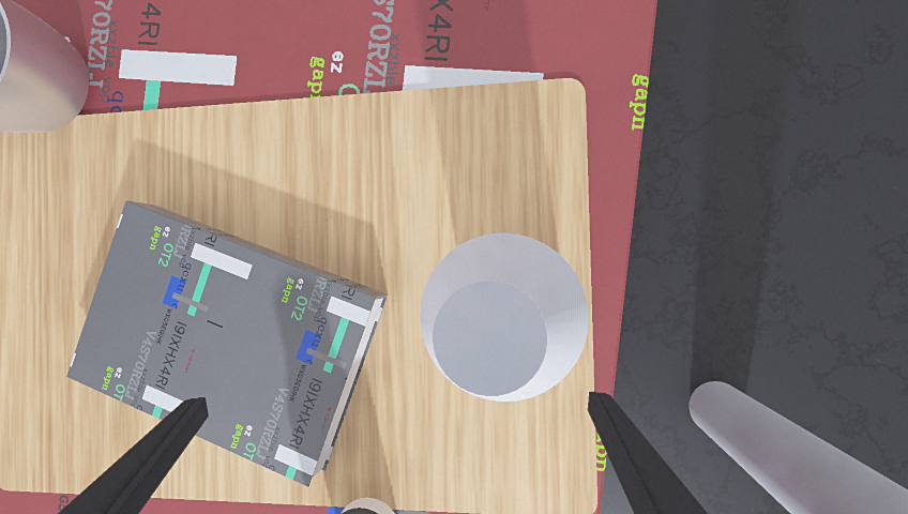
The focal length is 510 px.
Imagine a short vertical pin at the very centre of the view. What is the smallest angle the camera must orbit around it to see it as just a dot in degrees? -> Roughly 9°
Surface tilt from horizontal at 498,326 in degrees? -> Roughly 0°
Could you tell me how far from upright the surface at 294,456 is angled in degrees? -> Roughly 90°
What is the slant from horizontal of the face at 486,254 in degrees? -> Roughly 65°
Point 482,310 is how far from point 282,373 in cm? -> Roughly 23.2cm
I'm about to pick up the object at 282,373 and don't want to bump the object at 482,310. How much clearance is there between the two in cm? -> Roughly 5.2cm
